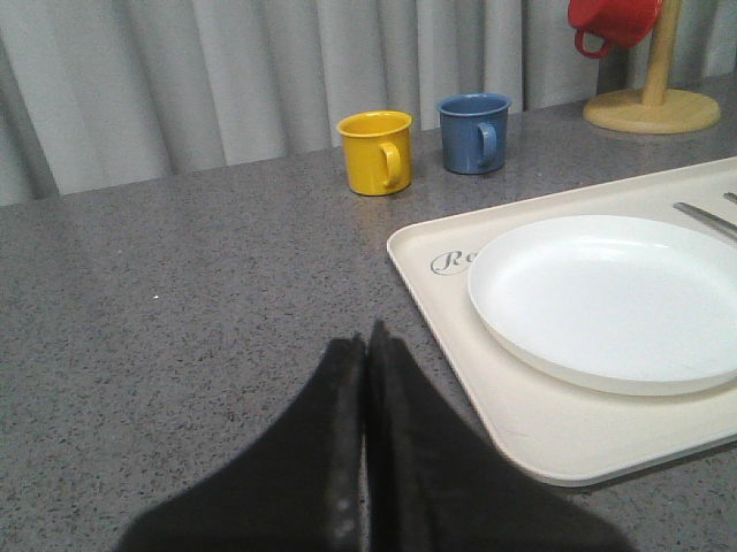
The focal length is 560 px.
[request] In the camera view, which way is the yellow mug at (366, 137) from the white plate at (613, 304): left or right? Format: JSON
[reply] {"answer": "left"}
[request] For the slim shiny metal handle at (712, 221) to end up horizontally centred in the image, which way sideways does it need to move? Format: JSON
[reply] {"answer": "left"}
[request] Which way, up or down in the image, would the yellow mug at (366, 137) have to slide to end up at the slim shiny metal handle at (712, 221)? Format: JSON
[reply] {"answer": "down"}
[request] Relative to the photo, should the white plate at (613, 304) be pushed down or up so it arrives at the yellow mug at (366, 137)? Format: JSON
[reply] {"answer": "up"}
